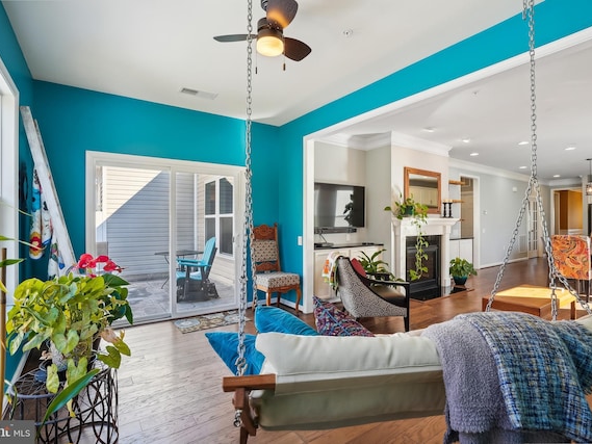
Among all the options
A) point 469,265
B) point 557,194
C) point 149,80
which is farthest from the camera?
point 557,194

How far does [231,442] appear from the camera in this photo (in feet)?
5.86

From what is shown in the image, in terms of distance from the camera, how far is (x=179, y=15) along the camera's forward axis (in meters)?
2.21

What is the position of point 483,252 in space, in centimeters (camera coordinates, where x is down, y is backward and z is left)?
(78, -787, -484)

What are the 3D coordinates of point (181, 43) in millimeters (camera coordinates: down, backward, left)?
(-1507, -2557, 963)

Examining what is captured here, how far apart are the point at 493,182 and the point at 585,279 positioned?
438 centimetres

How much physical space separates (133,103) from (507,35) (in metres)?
3.82

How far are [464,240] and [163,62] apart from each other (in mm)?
7074

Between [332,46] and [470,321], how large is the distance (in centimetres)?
248

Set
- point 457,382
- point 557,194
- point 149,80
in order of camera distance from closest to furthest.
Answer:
point 457,382 → point 149,80 → point 557,194

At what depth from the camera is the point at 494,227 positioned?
820 centimetres

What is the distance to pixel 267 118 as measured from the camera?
4.42m

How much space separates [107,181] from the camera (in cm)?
362

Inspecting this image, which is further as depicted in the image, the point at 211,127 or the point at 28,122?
the point at 211,127

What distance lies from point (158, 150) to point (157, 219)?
89cm

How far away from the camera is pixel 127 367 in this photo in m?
2.67

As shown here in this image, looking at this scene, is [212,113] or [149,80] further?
[212,113]

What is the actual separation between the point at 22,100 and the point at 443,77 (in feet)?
12.2

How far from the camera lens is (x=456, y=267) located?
5.96m

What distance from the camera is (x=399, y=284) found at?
3.37 meters

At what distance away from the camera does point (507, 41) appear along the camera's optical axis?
2207mm

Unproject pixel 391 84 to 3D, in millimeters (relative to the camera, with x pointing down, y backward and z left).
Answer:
(-1372, -3036, -956)

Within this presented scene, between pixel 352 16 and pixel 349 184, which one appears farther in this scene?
pixel 349 184
